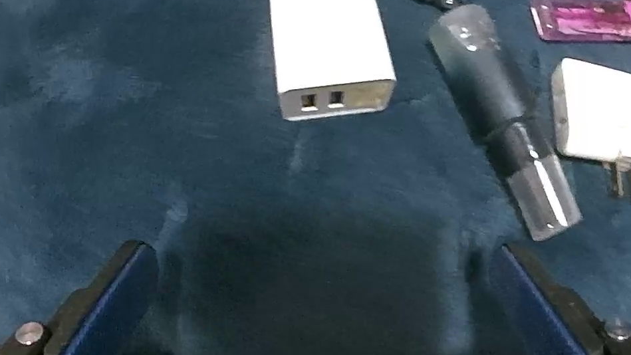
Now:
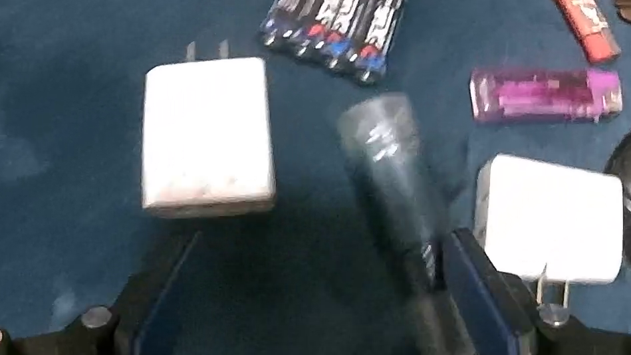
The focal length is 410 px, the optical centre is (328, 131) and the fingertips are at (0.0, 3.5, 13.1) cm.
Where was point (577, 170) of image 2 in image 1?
out of view
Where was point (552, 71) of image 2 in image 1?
[595, 0]
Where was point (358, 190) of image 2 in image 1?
[453, 84]
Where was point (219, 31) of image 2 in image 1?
out of view
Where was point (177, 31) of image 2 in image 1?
out of view
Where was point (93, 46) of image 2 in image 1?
out of view
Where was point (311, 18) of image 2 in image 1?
out of view
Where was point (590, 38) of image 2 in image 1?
out of view
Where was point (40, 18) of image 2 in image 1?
out of view
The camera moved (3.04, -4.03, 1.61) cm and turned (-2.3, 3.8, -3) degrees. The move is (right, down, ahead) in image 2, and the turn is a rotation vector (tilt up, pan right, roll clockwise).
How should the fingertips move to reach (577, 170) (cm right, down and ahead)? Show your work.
In image 1: out of view, so can't triangulate
Depth ≈ 13.8 cm
Right of the camera ≈ 9.7 cm
Down from the camera ≈ 1.5 cm
From the fingertips = (right, down, depth) - fingertips = (9.7, 1.5, 13.8) - (0.0, 3.5, 13.1) = (9.7, -2.0, 0.7) cm
Between the fingers? no
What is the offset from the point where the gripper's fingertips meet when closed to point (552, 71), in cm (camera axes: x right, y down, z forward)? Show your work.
In image 1: (595, 0)
Lens distortion: too large to triangulate
Depth ≈ 15.8 cm
Right of the camera ≈ 9.8 cm
Down from the camera ≈ -2.6 cm
From the fingertips = (right, down, depth) - fingertips = (9.8, -2.6, 15.8) - (0.0, 3.5, 13.1) = (9.8, -6.1, 2.7) cm
Between the fingers? no
